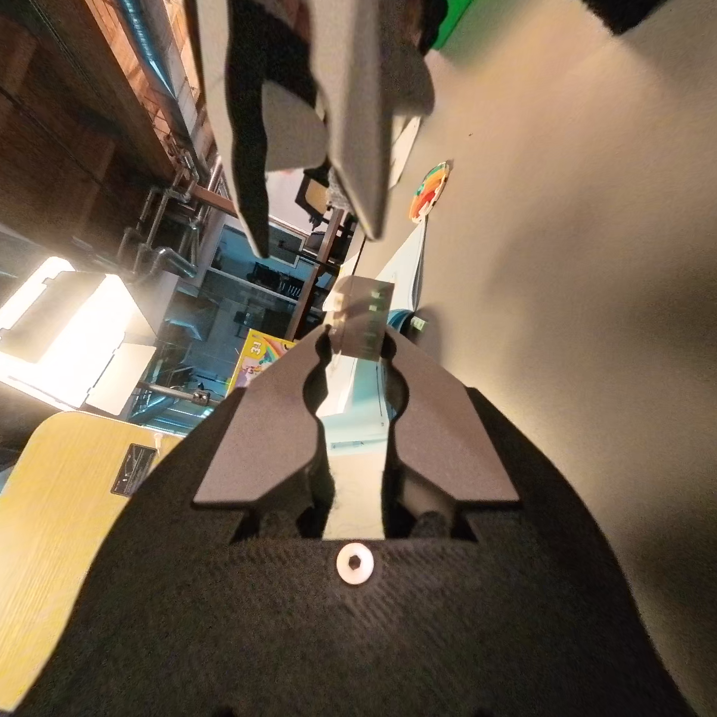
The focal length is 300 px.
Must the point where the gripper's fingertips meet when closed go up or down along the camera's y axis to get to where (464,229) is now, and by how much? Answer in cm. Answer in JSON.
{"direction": "up", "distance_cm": 8.7}

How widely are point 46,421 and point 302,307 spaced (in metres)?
2.139

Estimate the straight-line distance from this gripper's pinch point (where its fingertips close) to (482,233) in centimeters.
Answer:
12.8

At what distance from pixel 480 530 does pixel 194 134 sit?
5.478 meters

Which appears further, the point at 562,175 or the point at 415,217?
the point at 415,217

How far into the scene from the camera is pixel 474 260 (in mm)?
209

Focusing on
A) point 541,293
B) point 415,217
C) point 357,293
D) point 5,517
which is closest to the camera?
point 357,293

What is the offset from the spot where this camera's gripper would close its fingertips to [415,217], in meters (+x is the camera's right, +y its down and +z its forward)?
(0.064, -0.145, 0.191)

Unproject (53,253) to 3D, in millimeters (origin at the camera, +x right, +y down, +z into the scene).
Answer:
(-2736, -943, 2699)

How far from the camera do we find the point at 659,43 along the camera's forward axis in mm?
130

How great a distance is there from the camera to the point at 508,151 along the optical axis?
0.704 feet

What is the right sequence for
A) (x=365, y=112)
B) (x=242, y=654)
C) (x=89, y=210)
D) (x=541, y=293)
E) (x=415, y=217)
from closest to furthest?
(x=242, y=654), (x=365, y=112), (x=541, y=293), (x=415, y=217), (x=89, y=210)

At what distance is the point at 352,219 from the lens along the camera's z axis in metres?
2.372

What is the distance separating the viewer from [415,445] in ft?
0.249

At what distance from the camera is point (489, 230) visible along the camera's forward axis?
0.204 metres

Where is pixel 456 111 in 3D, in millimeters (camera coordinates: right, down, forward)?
(113, -284, 346)

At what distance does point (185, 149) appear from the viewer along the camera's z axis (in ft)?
13.275

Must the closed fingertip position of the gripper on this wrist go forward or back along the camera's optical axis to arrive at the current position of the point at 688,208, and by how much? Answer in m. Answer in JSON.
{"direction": "back", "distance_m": 0.052}

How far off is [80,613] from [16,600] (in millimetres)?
585

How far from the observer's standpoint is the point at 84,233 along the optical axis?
3.516 meters

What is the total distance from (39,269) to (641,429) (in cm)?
75.1

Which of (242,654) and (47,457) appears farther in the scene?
(47,457)

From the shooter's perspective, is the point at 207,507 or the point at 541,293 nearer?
the point at 207,507

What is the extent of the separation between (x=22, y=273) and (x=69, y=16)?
1935mm

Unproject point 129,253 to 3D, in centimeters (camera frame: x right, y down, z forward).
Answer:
(-323.2, -148.6, 423.7)

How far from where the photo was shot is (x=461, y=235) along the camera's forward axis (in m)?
0.239

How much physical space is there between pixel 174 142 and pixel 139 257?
164.5cm
